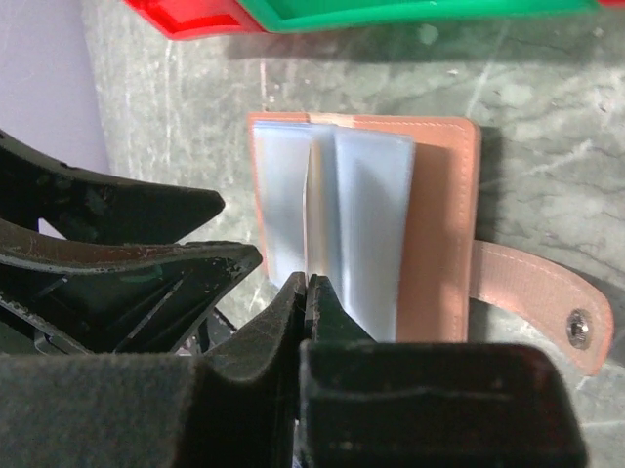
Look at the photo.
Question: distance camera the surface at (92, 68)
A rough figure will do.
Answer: 0.62 metres

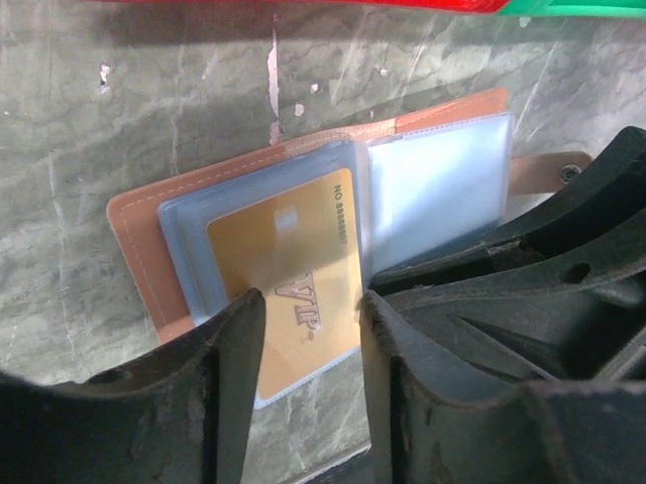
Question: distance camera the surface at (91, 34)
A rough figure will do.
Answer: 0.11 metres

